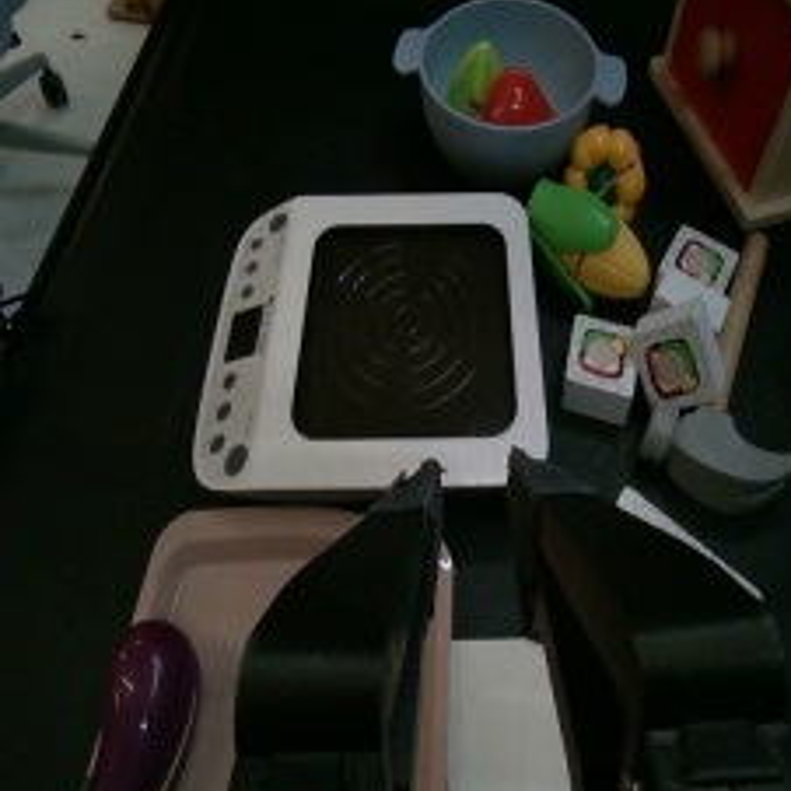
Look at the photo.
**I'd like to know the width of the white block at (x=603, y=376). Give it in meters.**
About 0.035 metres

